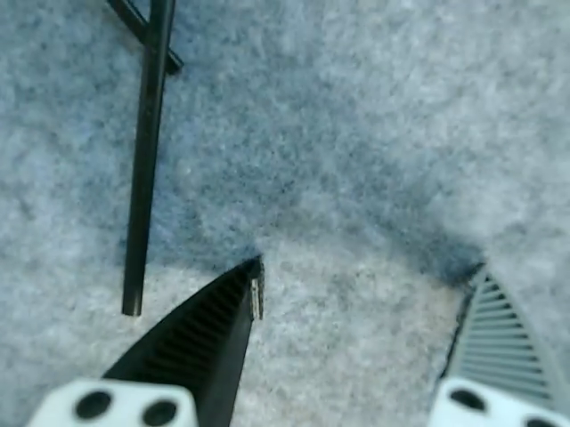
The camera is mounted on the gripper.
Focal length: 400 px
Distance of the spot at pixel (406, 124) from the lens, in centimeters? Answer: 13.3 centimeters.
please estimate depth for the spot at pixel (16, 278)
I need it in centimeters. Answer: 15.2 centimeters.
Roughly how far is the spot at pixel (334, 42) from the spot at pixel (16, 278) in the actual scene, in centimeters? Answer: 14.4 centimeters.
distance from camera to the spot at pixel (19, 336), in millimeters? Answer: 154 millimeters.
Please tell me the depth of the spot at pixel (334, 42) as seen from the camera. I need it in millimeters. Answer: 133 millimeters.
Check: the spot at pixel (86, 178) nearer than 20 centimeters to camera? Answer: Yep.
